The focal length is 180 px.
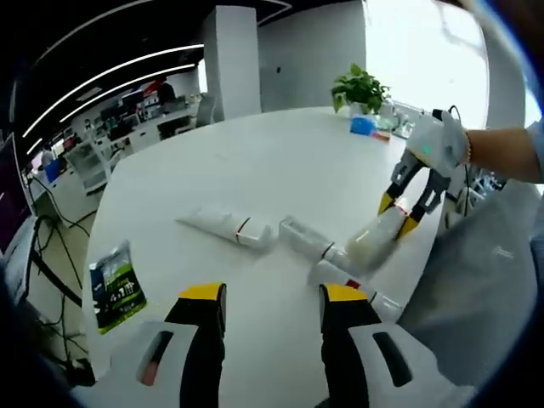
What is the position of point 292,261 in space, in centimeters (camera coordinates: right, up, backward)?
(2.4, -7.7, -23.6)

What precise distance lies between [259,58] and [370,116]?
3.557m

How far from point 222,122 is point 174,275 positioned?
1022mm

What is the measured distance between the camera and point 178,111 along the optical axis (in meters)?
2.470

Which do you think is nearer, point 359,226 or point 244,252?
point 244,252

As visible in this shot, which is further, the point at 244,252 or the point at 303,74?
the point at 303,74

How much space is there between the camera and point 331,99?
241.3 cm

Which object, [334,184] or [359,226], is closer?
[359,226]

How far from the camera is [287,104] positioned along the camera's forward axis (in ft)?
10.203

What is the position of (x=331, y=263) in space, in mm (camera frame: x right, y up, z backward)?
(68, -71, -203)

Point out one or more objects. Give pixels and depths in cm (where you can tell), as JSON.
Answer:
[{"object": "green sachet", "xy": [116, 286]}, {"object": "white table", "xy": [255, 162], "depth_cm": 48.9}, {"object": "white tube", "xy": [229, 228], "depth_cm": 25.5}, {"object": "potted plant", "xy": [361, 90], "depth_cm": 80.1}]

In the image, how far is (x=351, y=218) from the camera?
0.296 m

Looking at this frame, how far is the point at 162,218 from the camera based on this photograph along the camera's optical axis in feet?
1.034

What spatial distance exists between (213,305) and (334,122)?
1.034 metres

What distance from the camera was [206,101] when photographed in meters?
1.782

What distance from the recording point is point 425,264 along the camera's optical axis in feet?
0.652

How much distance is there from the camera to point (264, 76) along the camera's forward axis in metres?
3.069

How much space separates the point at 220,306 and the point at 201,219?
23.3 cm
